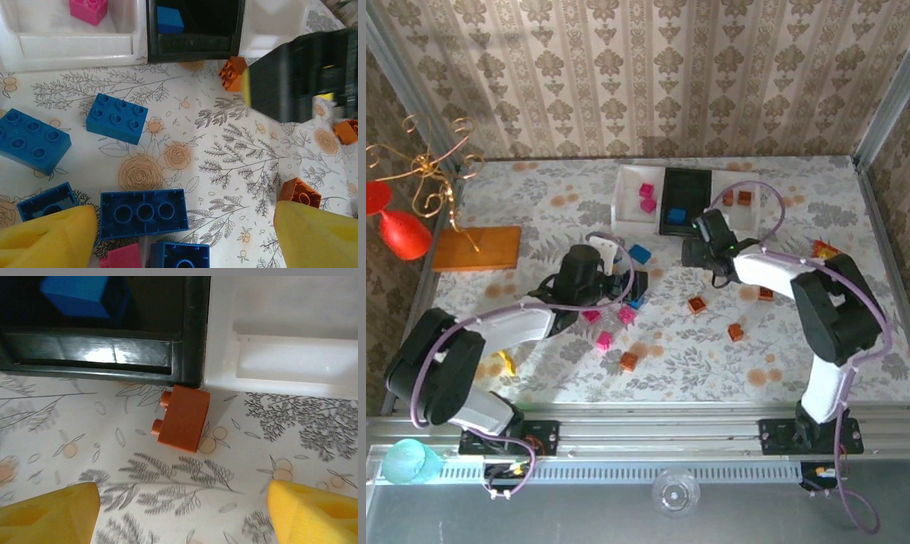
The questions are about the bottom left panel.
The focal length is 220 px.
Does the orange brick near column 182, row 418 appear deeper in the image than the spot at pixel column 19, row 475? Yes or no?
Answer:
No
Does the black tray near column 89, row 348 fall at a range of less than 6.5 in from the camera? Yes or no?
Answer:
Yes
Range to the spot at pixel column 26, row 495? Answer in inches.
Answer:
5.5 in
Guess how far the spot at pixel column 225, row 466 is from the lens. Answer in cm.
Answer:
13.2 cm
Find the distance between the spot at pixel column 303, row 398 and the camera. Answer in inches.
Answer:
5.3 in
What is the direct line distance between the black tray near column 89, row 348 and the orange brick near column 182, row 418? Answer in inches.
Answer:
2.4 in
